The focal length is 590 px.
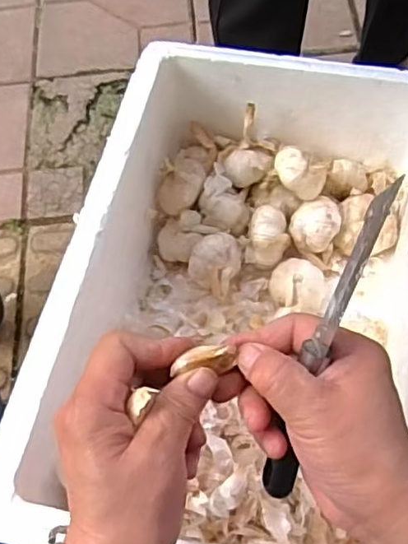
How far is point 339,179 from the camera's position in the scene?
1.939ft

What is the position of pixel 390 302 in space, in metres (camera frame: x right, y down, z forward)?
(0.179, 0.029, 0.561)

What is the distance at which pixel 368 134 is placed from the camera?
57.1 cm

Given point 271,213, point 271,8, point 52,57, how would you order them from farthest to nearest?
point 52,57 → point 271,8 → point 271,213

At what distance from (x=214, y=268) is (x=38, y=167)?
57.6cm

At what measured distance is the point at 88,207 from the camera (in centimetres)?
46.9

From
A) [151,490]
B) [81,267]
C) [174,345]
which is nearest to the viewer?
[151,490]

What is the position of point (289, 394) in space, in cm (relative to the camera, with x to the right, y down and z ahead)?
(4.0, 5.7, 27.1)

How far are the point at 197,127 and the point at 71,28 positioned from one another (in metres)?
0.688

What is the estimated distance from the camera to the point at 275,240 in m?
0.553

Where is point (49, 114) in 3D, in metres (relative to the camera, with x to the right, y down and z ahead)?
(-0.274, -0.278, 1.062)

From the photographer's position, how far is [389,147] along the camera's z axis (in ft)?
1.871

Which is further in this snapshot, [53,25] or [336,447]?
[53,25]

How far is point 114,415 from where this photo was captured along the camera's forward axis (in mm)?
265

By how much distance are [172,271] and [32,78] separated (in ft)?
2.236

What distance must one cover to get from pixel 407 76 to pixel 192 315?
0.947ft

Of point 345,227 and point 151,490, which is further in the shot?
point 345,227

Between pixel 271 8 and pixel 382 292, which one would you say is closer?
pixel 382 292

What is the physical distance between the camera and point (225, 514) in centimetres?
42.8

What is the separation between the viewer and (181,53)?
552 millimetres

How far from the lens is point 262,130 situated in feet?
1.954

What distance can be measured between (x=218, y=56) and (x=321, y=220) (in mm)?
180

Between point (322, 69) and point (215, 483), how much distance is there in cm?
36.3
